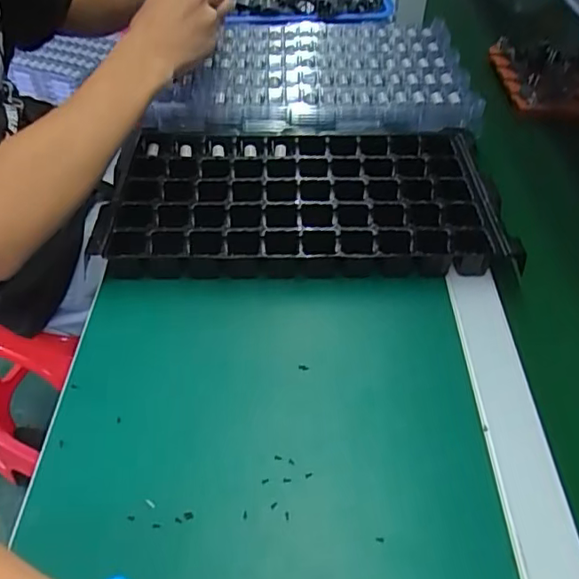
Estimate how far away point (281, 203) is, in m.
0.53
